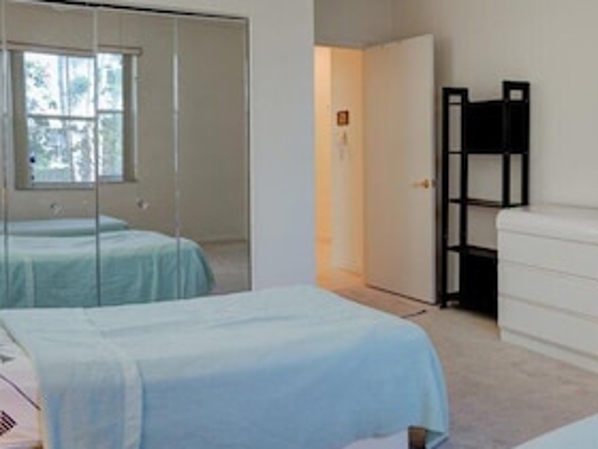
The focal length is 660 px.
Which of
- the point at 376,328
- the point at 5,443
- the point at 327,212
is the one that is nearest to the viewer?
the point at 5,443

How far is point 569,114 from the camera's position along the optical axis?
14.1 ft

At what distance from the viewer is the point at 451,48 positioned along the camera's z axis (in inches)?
207

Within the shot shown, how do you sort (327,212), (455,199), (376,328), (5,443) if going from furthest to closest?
(327,212)
(455,199)
(376,328)
(5,443)

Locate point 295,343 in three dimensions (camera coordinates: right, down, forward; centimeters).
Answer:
(0, 43, 250)

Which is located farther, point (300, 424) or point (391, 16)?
point (391, 16)

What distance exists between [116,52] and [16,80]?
0.57m

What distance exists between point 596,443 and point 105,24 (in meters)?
3.41

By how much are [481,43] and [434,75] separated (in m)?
0.48

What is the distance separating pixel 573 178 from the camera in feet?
14.2

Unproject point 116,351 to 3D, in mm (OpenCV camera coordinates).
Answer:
(-610, 422, 2348)

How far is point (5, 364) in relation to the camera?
2.19 m

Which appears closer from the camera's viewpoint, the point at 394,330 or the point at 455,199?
the point at 394,330

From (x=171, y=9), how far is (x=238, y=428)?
2.72 meters

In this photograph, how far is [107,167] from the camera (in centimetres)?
396

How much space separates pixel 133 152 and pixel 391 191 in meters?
2.40

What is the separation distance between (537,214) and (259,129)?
186 cm

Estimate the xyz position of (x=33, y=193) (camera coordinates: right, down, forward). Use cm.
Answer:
(-146, -18, 379)

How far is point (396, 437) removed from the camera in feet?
8.88

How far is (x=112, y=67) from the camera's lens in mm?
3926

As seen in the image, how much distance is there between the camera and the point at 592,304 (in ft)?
12.0

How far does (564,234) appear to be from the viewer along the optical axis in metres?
3.75

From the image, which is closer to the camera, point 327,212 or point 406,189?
point 406,189
